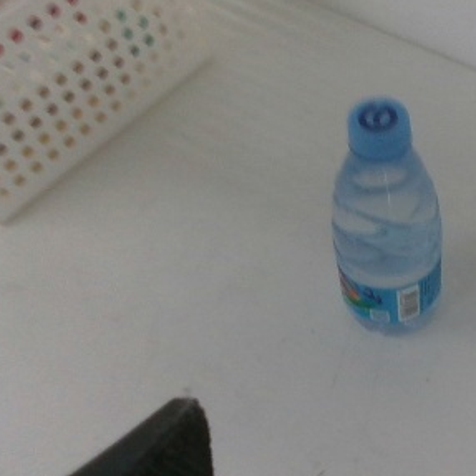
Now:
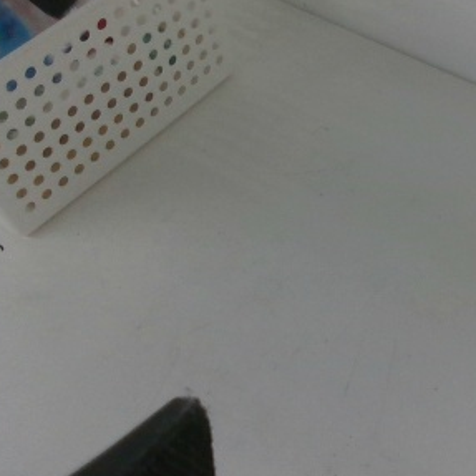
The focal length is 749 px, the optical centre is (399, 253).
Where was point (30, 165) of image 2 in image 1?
[1, 149]
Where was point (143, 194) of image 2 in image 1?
[120, 180]
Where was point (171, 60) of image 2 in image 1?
[147, 40]
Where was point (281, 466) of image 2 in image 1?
[266, 462]
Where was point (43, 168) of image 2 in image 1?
[15, 153]
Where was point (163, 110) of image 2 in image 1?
[140, 93]
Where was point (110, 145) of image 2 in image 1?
[85, 129]
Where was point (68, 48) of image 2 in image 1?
[37, 24]
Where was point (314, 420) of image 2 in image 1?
[300, 413]
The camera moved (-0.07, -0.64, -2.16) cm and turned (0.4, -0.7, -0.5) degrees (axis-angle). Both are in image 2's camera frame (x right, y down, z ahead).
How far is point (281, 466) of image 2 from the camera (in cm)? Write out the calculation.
In image 1: (266, 462)
Lens distortion: small
With the camera's turn undone = (266, 462) rotated by (-0.4, 0.7, 0.5) degrees = (273, 466)
Shift in x = 273 - 281 = -8 px, too small to triangulate
Depth ≈ 46.7 cm
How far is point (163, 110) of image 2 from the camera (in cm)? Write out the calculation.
In image 1: (140, 93)
Lens distortion: small
With the camera's turn undone = (140, 93) rotated by (-0.4, 0.7, 0.5) degrees = (152, 97)
Shift in y = 97 - 110 = -13 px
Pixels from centre = 97 - 253 = -156 px
Depth = (focal length · move down - pixels from centre · move ahead) / shift = (749 · (-0.64) - (-156) · (-2.16)) / (-13) = (-479.36 - 336.96) / (-13) = -816.32 / (-13) = 62.8 cm
